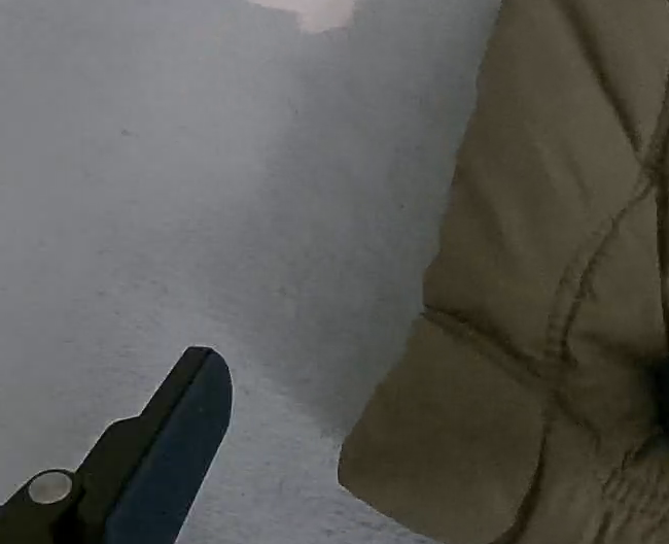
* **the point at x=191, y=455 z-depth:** 100mm
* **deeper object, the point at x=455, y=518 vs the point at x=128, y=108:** the point at x=128, y=108
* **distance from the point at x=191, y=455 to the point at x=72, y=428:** 97mm
